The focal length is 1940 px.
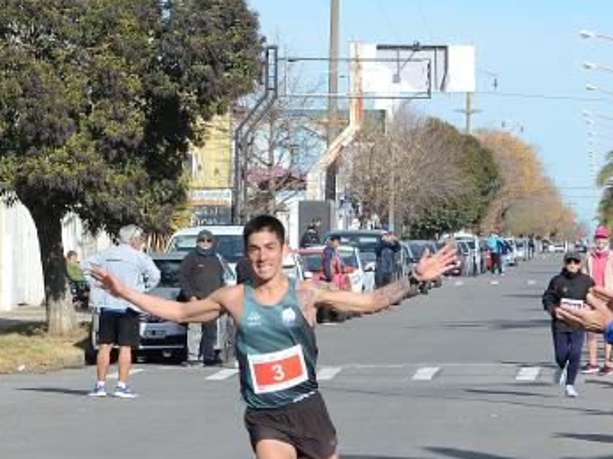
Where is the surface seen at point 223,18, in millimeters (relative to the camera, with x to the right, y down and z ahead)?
(-1398, -3553, 32798)

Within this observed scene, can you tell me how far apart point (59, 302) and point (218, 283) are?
7769mm

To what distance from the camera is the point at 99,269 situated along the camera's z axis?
394 inches

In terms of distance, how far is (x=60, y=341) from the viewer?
31.2 m

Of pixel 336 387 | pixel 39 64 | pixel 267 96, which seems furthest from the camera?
pixel 267 96

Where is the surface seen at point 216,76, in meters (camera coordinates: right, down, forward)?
(-1.51, -2.55, 32.53)

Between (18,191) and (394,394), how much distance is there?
1055cm

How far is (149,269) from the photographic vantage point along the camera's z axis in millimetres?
22913

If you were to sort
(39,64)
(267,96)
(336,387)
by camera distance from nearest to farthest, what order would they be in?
(336,387), (39,64), (267,96)

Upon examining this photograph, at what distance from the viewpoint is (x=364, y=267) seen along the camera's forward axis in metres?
52.0

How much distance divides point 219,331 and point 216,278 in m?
3.66

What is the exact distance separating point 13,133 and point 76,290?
13445 millimetres

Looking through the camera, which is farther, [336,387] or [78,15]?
[78,15]

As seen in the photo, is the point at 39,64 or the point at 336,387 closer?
the point at 336,387

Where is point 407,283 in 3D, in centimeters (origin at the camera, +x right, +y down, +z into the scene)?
(54, 29, 1045)

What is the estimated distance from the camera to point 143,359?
1182 inches

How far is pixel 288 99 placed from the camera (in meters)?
71.6

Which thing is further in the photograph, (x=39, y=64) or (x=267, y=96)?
(x=267, y=96)

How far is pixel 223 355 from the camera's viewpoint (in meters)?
29.1

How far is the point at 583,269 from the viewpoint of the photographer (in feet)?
81.2

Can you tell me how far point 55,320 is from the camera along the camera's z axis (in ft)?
108

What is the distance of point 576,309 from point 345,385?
711 inches

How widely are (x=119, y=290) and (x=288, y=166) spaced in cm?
6476
